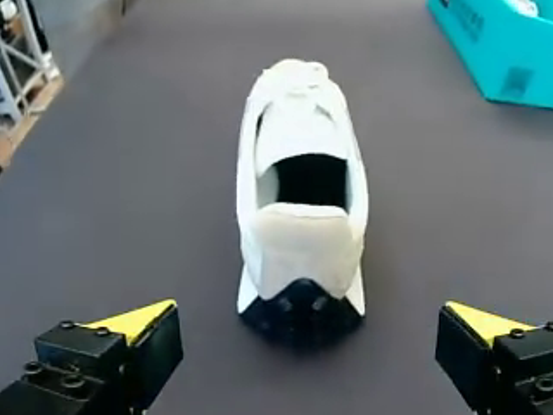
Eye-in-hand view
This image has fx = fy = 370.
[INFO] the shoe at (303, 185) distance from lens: 28.6 cm
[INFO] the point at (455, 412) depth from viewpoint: 21.0 cm
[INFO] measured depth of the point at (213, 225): 32.4 cm
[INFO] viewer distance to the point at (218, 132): 40.2 cm
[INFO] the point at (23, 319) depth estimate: 26.2 cm
